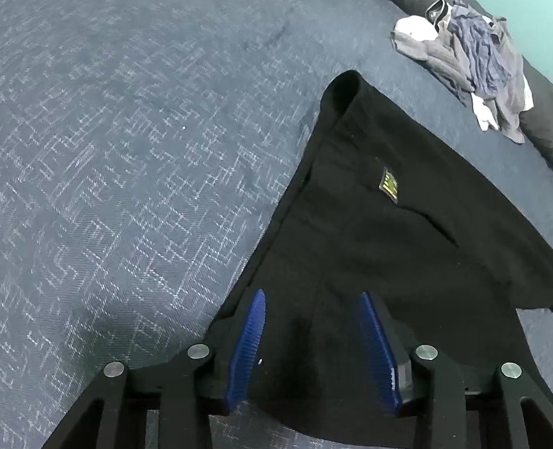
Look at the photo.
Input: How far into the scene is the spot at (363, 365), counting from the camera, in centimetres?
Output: 19.2 cm
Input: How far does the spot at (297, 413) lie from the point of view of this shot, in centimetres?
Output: 16.4 cm
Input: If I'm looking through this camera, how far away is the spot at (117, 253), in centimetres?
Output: 16.1 cm
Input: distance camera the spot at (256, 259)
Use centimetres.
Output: 20.3 cm
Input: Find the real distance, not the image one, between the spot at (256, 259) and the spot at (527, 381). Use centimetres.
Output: 17.5 cm
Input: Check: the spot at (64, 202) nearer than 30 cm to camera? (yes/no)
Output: yes
